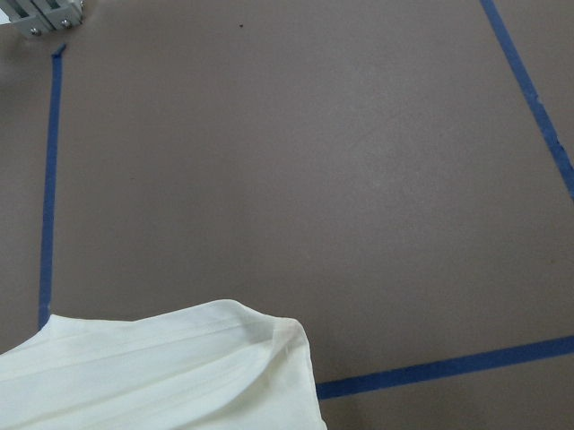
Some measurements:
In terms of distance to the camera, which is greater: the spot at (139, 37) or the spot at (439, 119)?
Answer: the spot at (139, 37)
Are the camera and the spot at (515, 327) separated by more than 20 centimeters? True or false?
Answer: true
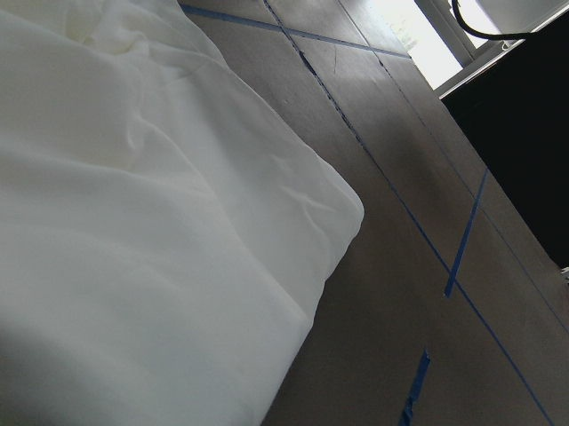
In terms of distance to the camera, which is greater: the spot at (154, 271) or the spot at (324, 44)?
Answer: the spot at (324, 44)
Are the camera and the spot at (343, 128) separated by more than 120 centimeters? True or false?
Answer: false
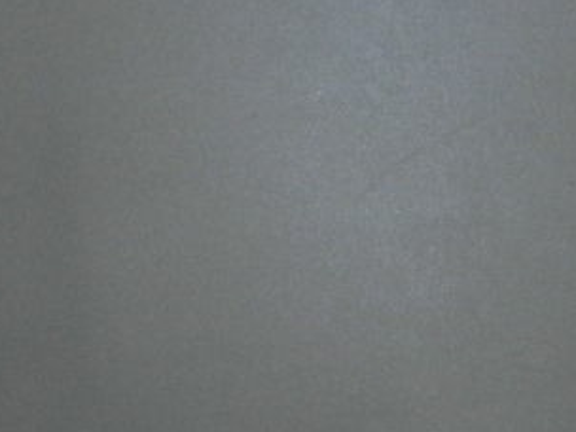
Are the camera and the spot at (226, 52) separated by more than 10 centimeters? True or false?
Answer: true
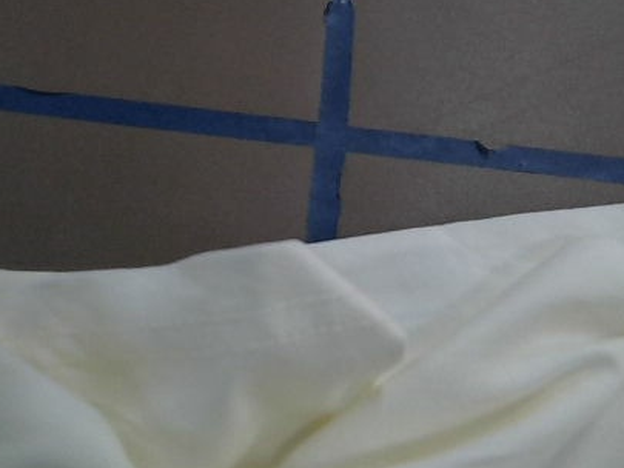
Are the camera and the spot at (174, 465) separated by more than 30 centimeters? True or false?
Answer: false
